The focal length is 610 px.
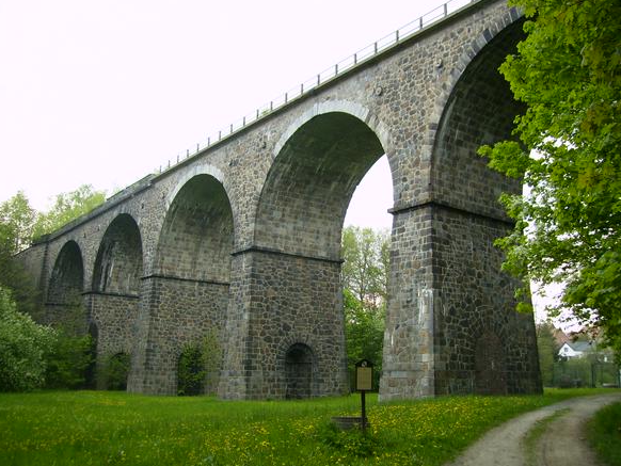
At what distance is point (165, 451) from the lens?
8.97 metres

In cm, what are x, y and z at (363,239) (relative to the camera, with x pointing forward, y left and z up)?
(4501, -388, -47)

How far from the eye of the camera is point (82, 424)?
471 inches

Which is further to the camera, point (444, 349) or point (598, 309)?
point (444, 349)

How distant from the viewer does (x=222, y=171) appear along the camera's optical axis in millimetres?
26402

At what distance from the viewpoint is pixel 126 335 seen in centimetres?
3757

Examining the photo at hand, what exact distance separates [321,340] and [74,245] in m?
24.7

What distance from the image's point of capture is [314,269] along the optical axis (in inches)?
967

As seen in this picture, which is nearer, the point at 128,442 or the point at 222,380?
the point at 128,442

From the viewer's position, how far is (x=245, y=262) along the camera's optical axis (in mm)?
23432

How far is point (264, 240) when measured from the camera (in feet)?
77.6

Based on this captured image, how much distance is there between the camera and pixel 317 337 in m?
24.0

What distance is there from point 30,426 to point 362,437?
648 centimetres

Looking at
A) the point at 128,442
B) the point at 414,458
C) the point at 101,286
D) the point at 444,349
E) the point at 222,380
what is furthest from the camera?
the point at 101,286

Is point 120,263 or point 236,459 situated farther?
point 120,263

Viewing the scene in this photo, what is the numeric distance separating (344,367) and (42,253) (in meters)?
30.3

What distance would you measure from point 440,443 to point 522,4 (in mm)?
6333

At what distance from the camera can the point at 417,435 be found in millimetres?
9686

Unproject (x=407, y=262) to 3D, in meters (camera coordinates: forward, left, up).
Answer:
(16.58, -2.61, -0.81)

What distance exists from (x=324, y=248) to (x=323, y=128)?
518 centimetres

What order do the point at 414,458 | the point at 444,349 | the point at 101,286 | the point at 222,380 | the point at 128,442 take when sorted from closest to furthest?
the point at 414,458
the point at 128,442
the point at 444,349
the point at 222,380
the point at 101,286

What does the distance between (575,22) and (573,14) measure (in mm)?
529

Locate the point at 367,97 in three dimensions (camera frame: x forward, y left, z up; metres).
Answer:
(19.47, -1.81, 4.30)
